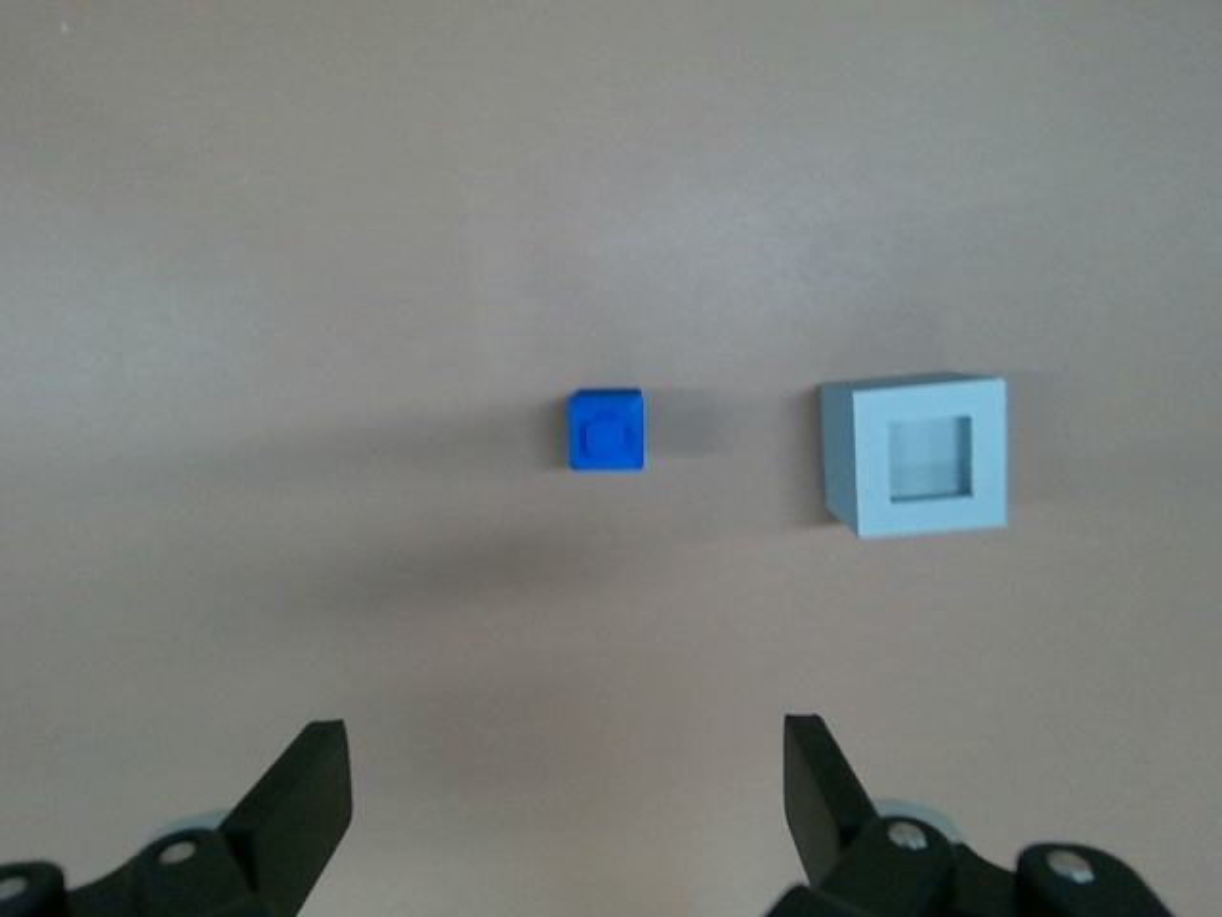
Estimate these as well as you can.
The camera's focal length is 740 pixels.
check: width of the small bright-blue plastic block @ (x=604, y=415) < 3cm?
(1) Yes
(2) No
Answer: 2
